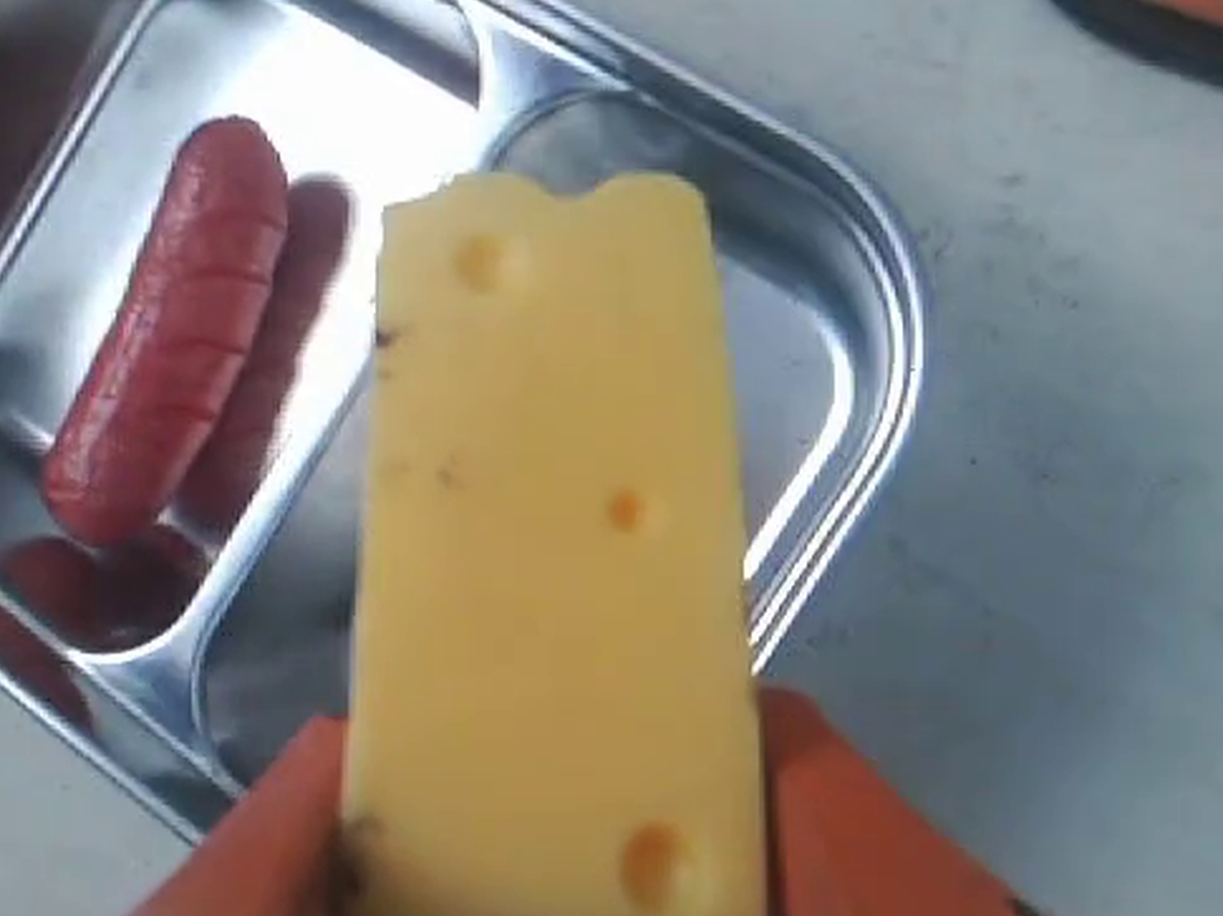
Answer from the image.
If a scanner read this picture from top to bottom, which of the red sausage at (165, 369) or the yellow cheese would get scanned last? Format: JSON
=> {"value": "the yellow cheese"}
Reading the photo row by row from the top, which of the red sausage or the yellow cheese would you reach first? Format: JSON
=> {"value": "the red sausage"}
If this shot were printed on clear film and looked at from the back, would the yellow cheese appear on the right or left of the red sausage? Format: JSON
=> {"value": "left"}
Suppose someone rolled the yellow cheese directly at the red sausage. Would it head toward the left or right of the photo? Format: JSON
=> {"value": "left"}
